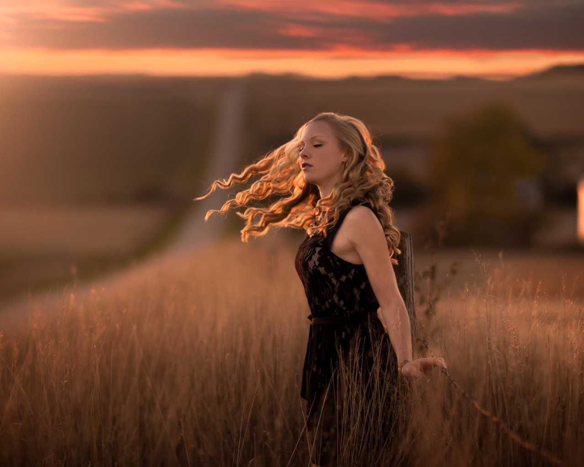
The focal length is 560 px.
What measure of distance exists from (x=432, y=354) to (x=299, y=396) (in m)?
1.38

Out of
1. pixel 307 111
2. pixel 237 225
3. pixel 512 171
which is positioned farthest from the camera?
pixel 307 111

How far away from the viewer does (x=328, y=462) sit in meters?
2.77

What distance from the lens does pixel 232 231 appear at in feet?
71.8

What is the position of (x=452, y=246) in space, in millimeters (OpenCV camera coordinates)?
(9110, 762, 31781)

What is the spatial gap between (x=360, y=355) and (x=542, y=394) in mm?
989

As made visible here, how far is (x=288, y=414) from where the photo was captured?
3783 millimetres

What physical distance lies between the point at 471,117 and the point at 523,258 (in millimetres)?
30848

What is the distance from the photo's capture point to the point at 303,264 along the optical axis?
106 inches

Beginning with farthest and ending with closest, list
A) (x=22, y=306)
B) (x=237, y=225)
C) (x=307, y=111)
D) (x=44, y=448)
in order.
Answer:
(x=307, y=111), (x=237, y=225), (x=22, y=306), (x=44, y=448)

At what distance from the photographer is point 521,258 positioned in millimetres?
27109

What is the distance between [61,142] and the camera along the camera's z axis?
5125cm

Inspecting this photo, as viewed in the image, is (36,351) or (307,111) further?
(307,111)

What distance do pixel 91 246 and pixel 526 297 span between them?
1948 centimetres

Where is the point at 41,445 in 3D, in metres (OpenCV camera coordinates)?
(-1.44, 1.22, 3.23)

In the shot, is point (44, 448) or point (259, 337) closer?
point (44, 448)

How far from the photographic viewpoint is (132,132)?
183 feet

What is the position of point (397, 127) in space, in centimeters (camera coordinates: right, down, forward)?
(1130, -1140, 6028)

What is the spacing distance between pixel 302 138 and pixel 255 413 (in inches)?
77.4

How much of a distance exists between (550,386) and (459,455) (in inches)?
24.0

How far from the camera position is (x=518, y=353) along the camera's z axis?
9.39 feet

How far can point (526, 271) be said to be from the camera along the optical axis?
1551 cm
